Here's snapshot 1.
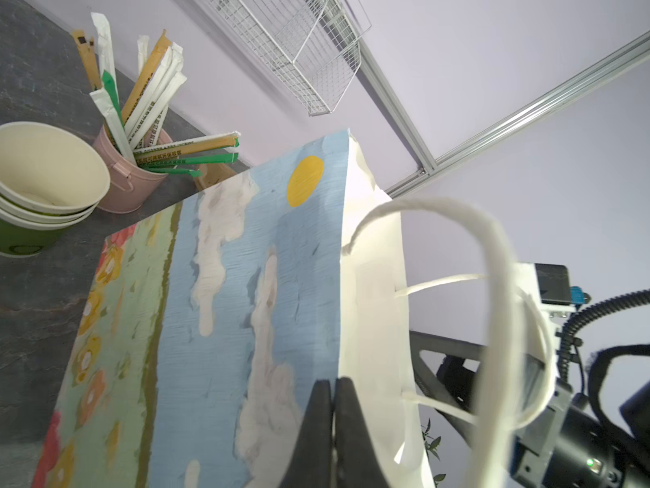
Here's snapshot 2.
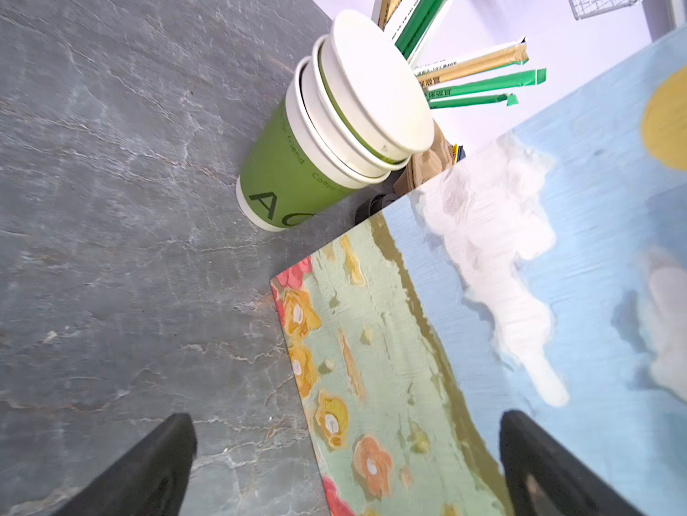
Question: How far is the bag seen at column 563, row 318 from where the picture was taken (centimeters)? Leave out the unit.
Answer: 12.0

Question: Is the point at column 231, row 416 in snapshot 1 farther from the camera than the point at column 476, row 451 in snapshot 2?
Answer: No

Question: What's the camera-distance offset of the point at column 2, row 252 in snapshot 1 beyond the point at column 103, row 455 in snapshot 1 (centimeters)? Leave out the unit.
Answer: 14.1

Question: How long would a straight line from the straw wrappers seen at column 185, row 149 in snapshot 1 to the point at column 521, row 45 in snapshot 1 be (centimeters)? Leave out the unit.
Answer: 73.6

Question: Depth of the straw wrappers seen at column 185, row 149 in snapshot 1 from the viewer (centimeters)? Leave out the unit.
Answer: 41.0

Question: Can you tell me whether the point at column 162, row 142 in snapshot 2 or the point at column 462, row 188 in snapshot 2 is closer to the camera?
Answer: point at column 462, row 188 in snapshot 2

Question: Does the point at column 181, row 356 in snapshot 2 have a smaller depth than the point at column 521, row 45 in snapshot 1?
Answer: Yes

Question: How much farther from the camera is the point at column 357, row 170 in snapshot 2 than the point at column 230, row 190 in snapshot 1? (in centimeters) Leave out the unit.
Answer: 2.7

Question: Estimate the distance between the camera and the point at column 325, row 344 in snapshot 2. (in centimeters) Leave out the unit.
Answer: 21.7

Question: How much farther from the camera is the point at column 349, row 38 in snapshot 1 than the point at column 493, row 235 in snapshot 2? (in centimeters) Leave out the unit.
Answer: 40.9

